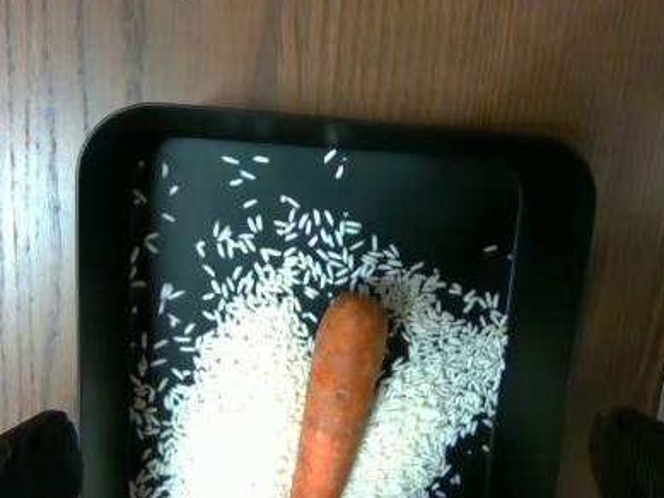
- i need the depth for the black tray at column 106, row 277
Report lengths in inches. Return JSON.
- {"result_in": 8.1}
- how far is it the spot at pixel column 31, row 473 to the carrot at column 337, row 413
Report lengths in inches. Return JSON.
- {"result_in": 6.0}
- How far off is the carrot at column 337, row 413 from whoever took this picture (inches)? Return JSON.
- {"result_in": 8.8}
- What's the additional depth of the spot at pixel column 169, row 231 compared with the spot at pixel column 31, row 473 (inches)? Return JSON.
- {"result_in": 5.7}
- Find the depth of the spot at pixel column 53, row 16. Report lengths in inches. Return JSON.
- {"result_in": 8.2}
- I need the actual distance from the black tray at column 106, row 277 to the spot at pixel column 53, row 16, not the on-screen one. Report lengths in inches. Return JSON.
- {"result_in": 4.0}
- Estimate the camera's range to the spot at pixel column 23, row 212. Report lengths in inches. Return JSON.
- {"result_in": 8.6}
- If I'm looking through this camera, how far away is the spot at pixel column 550, row 19 (inches)? Return JSON.
- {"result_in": 9.3}
